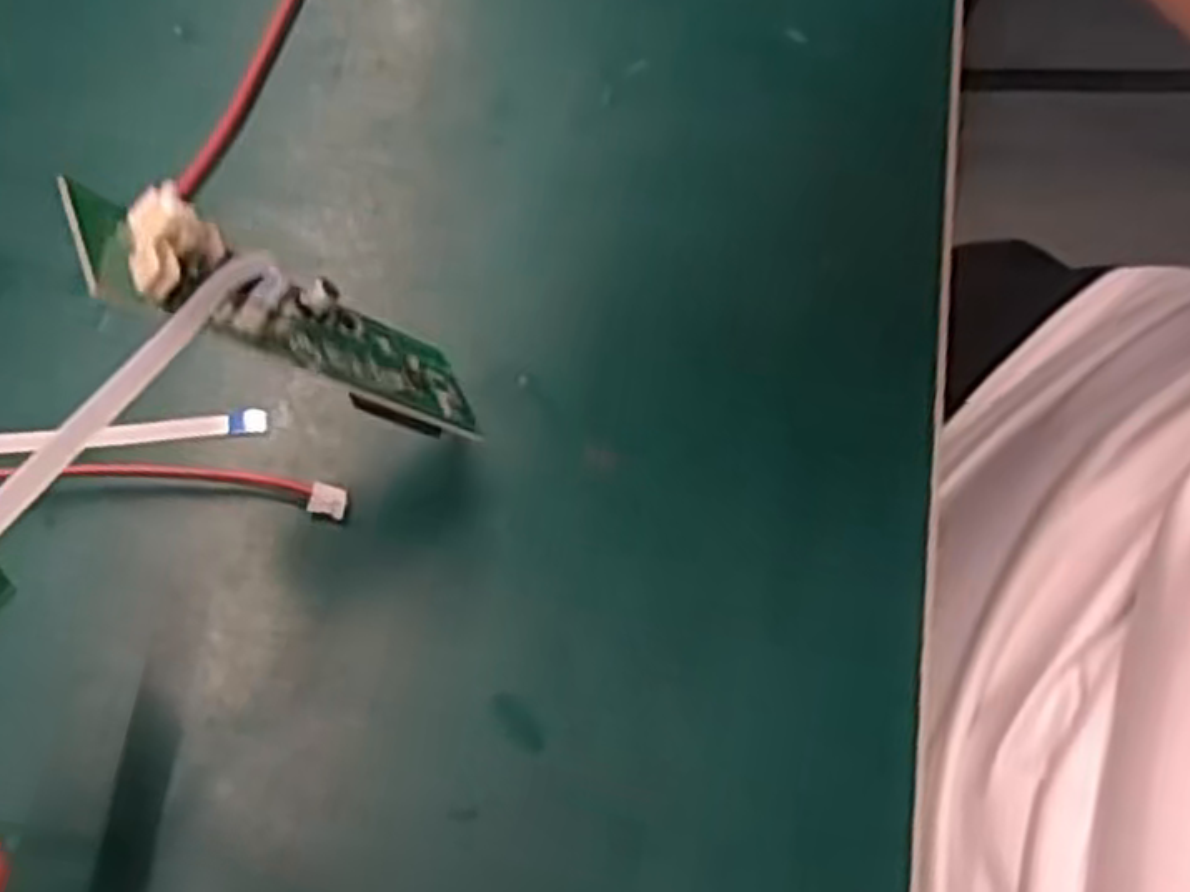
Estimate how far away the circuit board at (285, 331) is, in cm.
19.6
